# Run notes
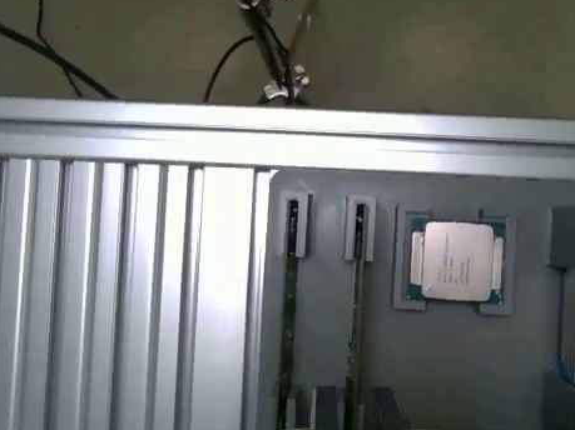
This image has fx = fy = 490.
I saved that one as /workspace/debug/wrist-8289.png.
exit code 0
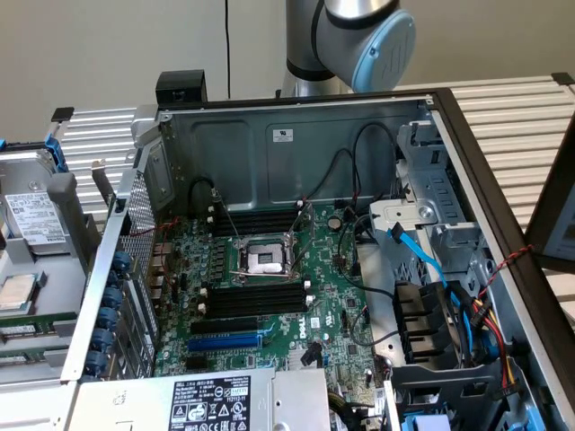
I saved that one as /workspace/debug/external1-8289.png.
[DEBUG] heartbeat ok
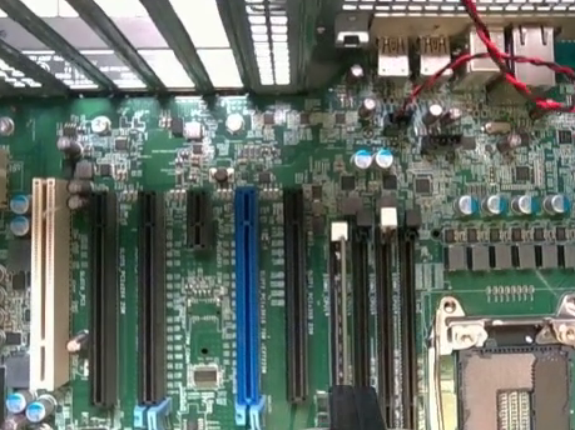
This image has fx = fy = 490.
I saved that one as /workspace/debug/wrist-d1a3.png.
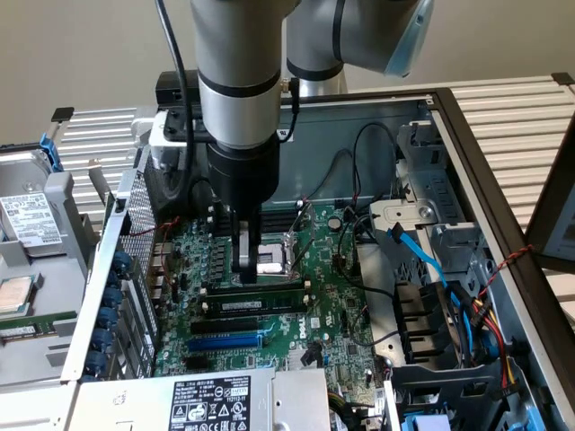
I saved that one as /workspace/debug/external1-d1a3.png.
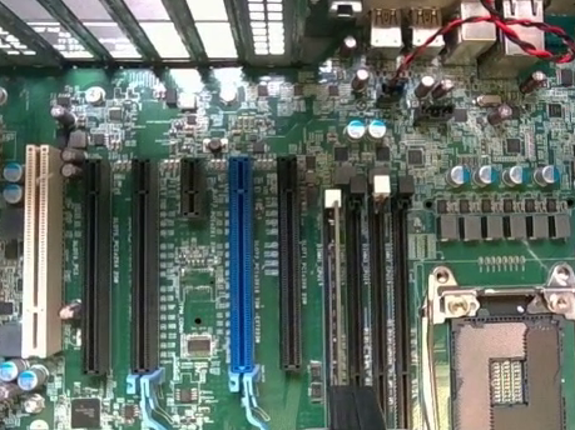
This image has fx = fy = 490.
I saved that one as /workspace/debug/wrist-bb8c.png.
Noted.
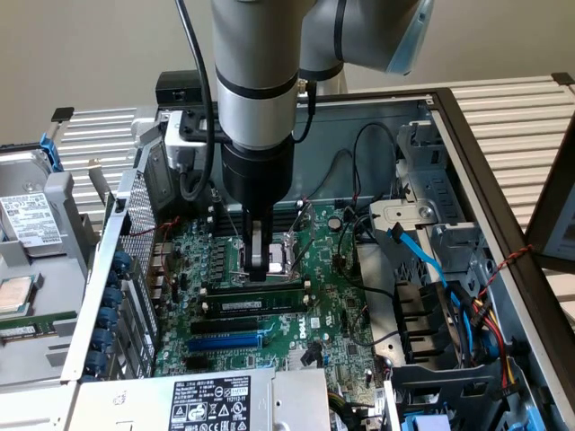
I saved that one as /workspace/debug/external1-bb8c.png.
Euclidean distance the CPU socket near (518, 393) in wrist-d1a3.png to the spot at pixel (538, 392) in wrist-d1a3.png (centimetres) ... 0.9
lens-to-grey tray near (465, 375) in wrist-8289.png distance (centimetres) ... 27.0
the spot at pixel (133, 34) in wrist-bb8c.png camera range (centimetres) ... 19.4
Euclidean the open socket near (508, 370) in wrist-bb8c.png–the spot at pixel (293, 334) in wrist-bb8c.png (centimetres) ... 9.8
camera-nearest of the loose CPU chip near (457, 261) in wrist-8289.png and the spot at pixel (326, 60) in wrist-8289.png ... loose CPU chip near (457, 261) in wrist-8289.png
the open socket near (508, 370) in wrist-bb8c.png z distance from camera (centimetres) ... 21.3
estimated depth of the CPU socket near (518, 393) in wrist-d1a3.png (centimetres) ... 21.1
